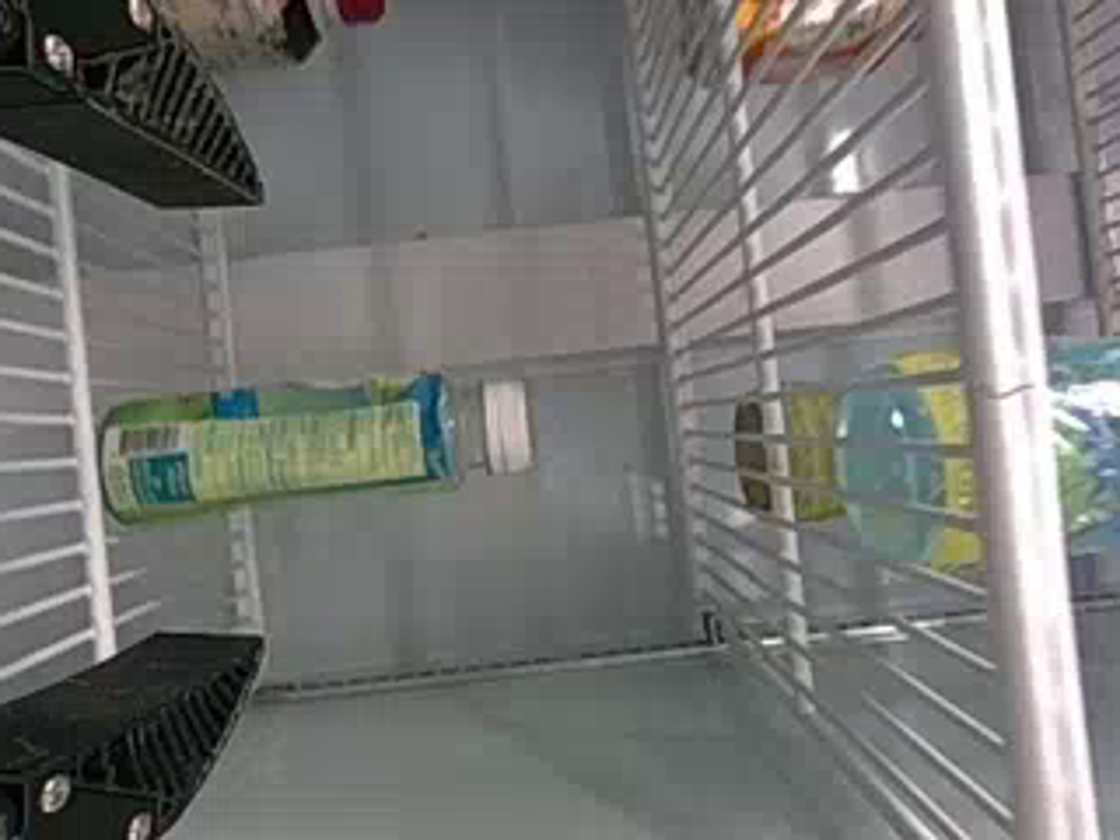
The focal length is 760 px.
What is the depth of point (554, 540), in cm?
49.2
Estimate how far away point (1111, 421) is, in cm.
20.0
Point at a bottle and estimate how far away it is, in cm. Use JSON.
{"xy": [288, 453], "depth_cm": 30.9}
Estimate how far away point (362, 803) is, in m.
0.309
